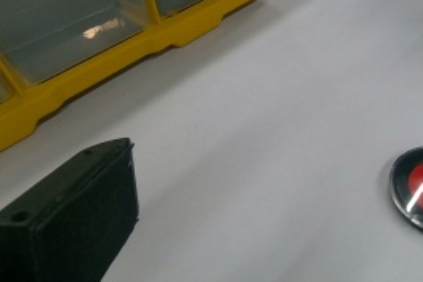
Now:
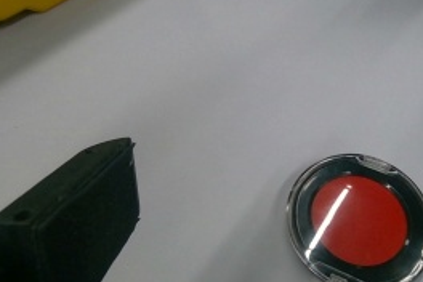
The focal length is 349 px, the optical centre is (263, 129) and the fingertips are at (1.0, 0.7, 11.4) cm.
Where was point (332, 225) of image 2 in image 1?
out of view
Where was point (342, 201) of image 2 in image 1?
out of view
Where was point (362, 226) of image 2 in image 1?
out of view
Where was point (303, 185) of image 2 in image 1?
[399, 167]
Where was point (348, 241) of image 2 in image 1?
out of view
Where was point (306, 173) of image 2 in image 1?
[400, 159]
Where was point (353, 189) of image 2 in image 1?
out of view
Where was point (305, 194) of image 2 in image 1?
[401, 172]
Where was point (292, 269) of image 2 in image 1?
[395, 224]
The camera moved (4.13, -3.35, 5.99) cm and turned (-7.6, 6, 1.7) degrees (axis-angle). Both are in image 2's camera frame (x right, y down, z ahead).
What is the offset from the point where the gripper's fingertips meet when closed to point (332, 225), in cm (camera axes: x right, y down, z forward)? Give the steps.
Same point in image 1: out of view, so can't triangulate
Estimated depth ≈ 14.4 cm
Right of the camera = (x - centre x) × depth / focal length = (332 - 263) × 14.4 / 349 = 2.8 cm
Down from the camera = (y - centre y) × depth / focal length = (225 - 129) × 14.4 / 349 = 4.0 cm
From the fingertips = (right, down, depth) - fingertips = (2.8, 4.0, 14.4) - (1.0, 0.7, 11.4) = (1.8, 3.3, 3.0) cm
Is that point where the fingertips would close? no
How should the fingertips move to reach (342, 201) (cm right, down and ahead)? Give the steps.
Same point in image 1: out of view, so can't triangulate
Estimated depth ≈ 15.1 cm
Right of the camera = (x - centre x) × depth / focal length = (342 - 263) × 15.1 / 349 = 3.4 cm
Down from the camera = (y - centre y) × depth / focal length = (201 - 129) × 15.1 / 349 = 3.1 cm
From the fingertips = (right, down, depth) - fingertips = (3.4, 3.1, 15.1) - (1.0, 0.7, 11.4) = (2.4, 2.4, 3.7) cm
Is that point where the fingertips would close? no
